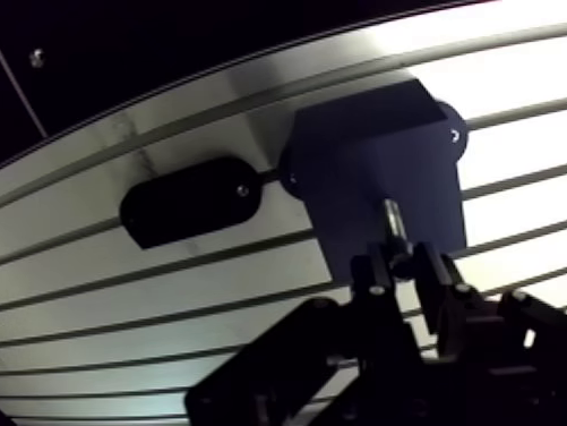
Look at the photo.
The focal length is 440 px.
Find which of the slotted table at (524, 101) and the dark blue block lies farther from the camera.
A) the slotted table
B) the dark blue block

A)

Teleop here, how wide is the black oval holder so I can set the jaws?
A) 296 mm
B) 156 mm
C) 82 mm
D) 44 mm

D)

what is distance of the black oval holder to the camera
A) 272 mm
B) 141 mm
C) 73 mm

A)

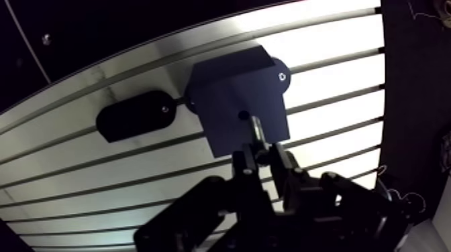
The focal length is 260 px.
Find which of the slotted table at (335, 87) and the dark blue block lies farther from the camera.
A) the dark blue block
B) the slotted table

B)

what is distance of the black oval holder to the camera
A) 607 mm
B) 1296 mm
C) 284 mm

C)

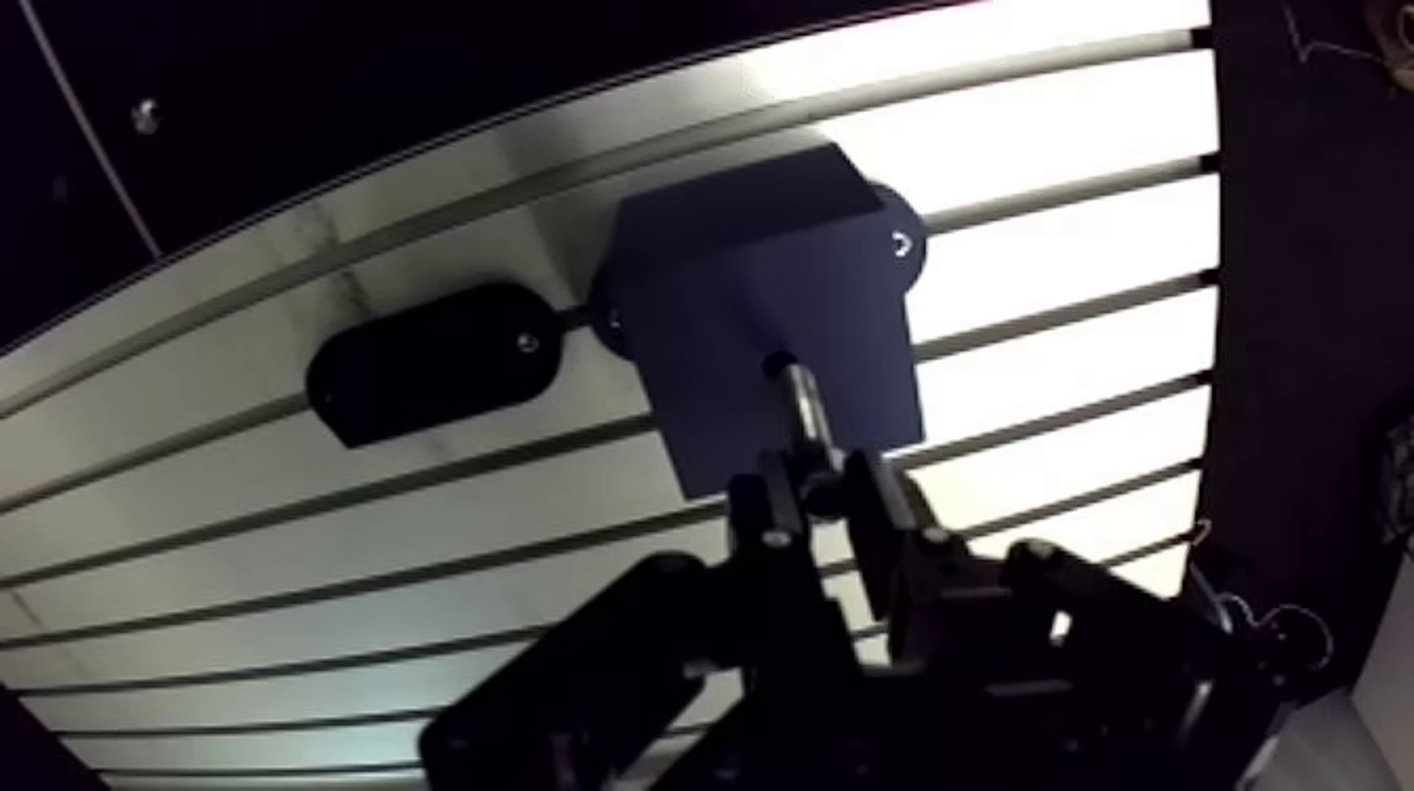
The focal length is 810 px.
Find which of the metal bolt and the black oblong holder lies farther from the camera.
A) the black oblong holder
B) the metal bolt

A)

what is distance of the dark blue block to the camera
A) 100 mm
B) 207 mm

B)

